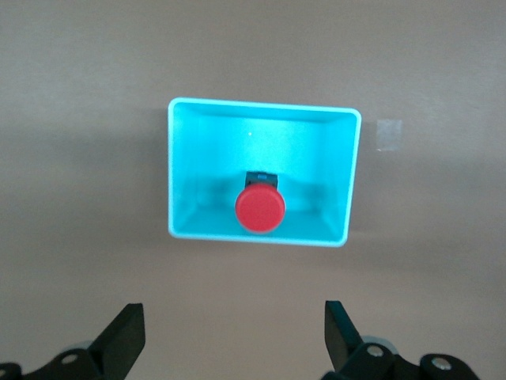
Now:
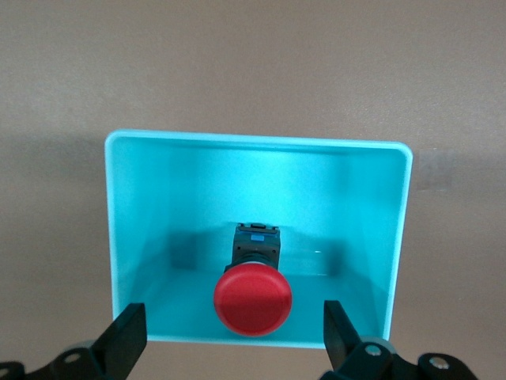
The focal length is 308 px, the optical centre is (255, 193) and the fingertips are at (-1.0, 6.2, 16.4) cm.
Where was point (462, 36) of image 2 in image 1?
[407, 39]
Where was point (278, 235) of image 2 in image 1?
[276, 177]
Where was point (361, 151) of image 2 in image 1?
[331, 117]
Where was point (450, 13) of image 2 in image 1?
[399, 23]
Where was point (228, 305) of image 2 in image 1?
[244, 211]
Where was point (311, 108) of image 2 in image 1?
[300, 89]
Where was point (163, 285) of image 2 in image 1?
[196, 211]
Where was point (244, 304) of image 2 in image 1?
[254, 211]
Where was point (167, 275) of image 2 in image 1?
[197, 206]
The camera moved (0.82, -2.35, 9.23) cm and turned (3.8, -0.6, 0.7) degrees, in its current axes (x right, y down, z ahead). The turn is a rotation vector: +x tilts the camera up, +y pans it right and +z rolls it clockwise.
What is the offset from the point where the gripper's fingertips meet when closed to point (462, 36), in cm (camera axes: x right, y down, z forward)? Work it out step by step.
Same point in image 1: (407, 39)
Lens distortion: small
Without the rotation = (407, 39) rotated by (-3.8, 0.6, -0.7) degrees = (405, 61)
Parallax in x = 405 - 462 = -57 px
Pixels from centre = 405 - 255 = 150 px
Depth = (focal length * move right - pixels from centre * move ahead) / parallax = (308 * 0.82 - 150 * 9.23) / (-57) = (252.56 - 1384.5) / (-57) = -1131.94 / (-57) = 19.9 cm
Right of the camera: about 13.6 cm
Down from the camera: about -10.3 cm
From the fingertips = (right, down, depth) - fingertips = (13.6, -10.3, 19.9) - (-1.0, 6.2, 16.4) = (14.6, -16.5, 3.5) cm
Is that point where the fingertips would close? no
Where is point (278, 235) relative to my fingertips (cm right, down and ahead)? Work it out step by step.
Same point in image 1: (276, 177)
Lens distortion: small
Without the rotation = (276, 177) rotated by (-3.8, 0.6, -0.7) degrees = (279, 197)
Parallax in y = 197 - 235 = -38 px
Pixels from centre = 197 - 193 = 4 px
Depth = (focal length * move down - pixels from centre * move ahead) / parallax = (308 * (-2.35) - 4 * 9.23) / (-38) = (-723.8 - 36.92) / (-38) = -760.72 / (-38) = 20.0 cm
Right of the camera = (x - centre x) * depth / focal length = (278 - 255) * 20.0 / 308 = 1.5 cm
Down from the camera = (y - centre y) * depth / focal length = (235 - 193) * 20.0 / 308 = 2.7 cm
From the fingertips = (right, down, depth) - fingertips = (1.5, 2.7, 20.0) - (-1.0, 6.2, 16.4) = (2.5, -3.5, 3.6) cm
Is that point where the fingertips would close? no
